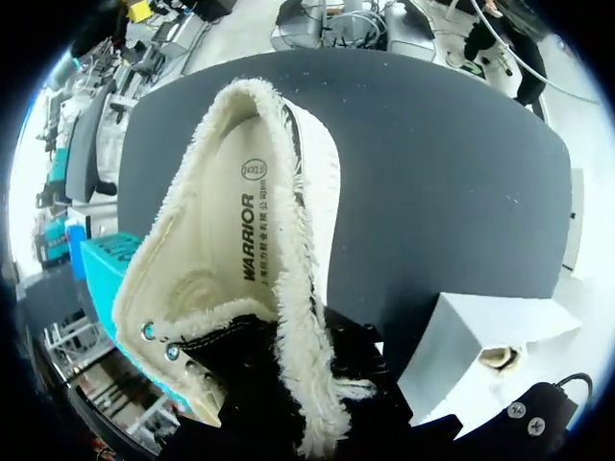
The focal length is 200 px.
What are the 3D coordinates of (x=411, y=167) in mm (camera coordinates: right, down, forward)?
(131, -92, 239)

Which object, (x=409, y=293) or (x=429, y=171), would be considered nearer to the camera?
(x=429, y=171)

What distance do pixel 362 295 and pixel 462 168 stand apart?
240 millimetres

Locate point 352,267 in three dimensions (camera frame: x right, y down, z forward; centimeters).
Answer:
(5.4, 4.3, 28.0)

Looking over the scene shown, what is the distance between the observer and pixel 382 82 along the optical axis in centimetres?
22.1

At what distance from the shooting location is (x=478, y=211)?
0.744 feet

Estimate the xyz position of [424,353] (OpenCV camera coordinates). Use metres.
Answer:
(0.179, 0.191, 0.254)

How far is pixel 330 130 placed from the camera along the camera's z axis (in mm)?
251

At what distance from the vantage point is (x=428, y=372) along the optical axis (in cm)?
21.6

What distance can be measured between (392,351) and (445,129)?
1.193 ft

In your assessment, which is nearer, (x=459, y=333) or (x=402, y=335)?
(x=459, y=333)

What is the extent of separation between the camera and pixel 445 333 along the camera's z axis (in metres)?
0.21

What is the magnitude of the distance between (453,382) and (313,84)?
0.44 m

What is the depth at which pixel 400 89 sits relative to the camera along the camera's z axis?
0.717 ft

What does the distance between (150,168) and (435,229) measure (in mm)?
563

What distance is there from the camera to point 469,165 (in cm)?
21.8

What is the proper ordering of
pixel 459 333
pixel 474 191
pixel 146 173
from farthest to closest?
pixel 146 173, pixel 474 191, pixel 459 333

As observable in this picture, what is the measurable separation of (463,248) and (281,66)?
0.40 metres

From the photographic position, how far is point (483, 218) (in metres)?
0.23

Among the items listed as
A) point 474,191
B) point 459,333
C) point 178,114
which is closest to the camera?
point 459,333

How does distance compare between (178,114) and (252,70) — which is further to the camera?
(178,114)

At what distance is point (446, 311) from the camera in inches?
9.19

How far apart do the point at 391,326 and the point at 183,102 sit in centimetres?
57.9
